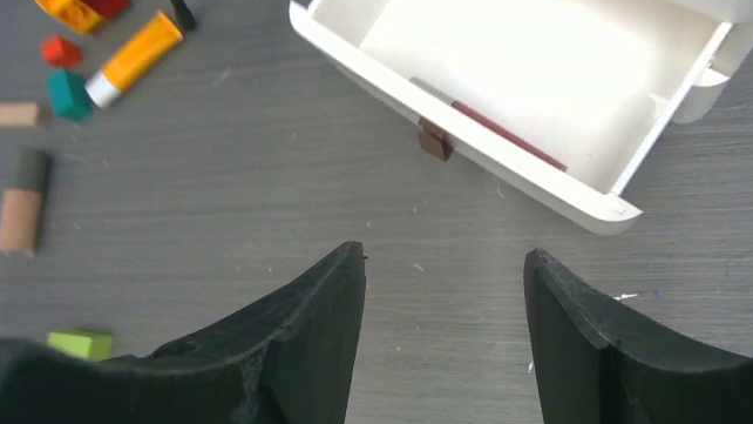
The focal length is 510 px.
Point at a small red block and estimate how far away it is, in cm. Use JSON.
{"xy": [59, 51], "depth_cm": 55.7}
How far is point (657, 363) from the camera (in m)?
0.065
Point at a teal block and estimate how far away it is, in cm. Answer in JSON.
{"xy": [66, 85], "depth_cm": 54.4}
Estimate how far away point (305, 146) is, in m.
0.491
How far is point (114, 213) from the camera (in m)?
0.525
